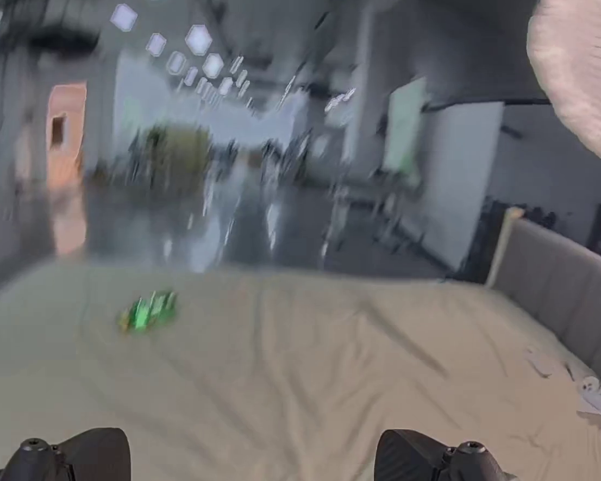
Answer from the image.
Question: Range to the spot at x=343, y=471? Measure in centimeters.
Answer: about 39.0 cm

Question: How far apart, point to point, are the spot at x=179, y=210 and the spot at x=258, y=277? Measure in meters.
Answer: about 3.426 m

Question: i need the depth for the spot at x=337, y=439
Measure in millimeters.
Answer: about 455 mm

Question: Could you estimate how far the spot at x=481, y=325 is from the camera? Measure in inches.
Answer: about 38.0 in

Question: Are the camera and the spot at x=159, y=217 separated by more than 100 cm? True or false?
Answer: true

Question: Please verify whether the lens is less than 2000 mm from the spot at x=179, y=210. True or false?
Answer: false

